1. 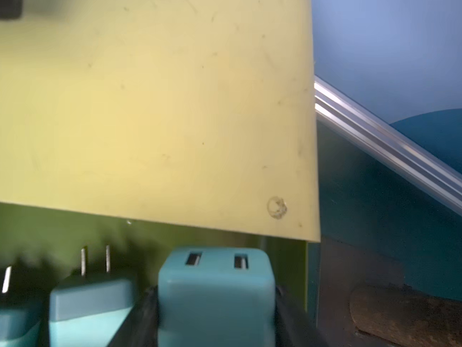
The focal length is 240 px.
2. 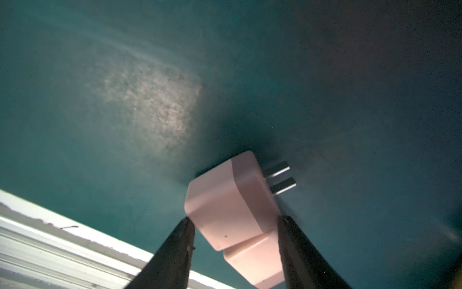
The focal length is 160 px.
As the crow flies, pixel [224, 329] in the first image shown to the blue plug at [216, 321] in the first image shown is 0.4 centimeters.
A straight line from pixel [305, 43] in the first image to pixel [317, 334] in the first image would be 13.2 centimeters long.
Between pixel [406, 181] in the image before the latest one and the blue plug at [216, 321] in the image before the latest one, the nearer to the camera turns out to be the blue plug at [216, 321] in the image before the latest one.
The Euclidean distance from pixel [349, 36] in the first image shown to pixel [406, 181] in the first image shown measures 21.6 centimeters.
